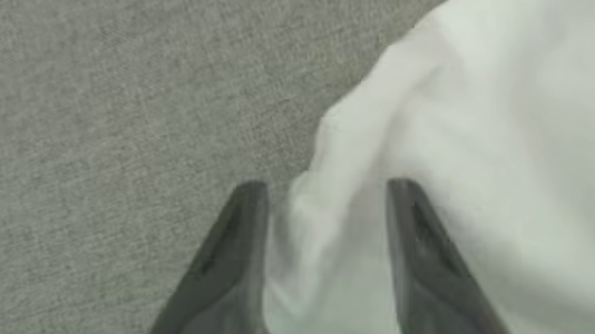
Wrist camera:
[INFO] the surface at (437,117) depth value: 11.8 cm
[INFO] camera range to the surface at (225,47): 13.5 cm
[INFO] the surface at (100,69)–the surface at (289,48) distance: 5.2 cm
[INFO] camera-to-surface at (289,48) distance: 13.1 cm
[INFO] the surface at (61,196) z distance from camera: 14.3 cm
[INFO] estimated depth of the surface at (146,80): 14.0 cm
